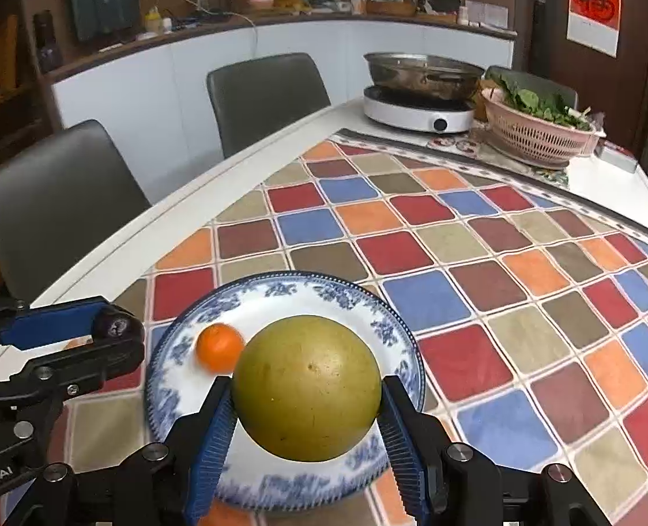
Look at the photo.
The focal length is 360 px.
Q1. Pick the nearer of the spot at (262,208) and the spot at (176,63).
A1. the spot at (262,208)

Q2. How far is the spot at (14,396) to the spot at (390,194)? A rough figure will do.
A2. approximately 48 centimeters

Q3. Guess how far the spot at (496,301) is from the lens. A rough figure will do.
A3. approximately 33 centimeters

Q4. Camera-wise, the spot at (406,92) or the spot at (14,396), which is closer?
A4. the spot at (14,396)

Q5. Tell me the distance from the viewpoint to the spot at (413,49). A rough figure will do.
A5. approximately 159 centimeters

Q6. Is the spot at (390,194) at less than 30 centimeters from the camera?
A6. no

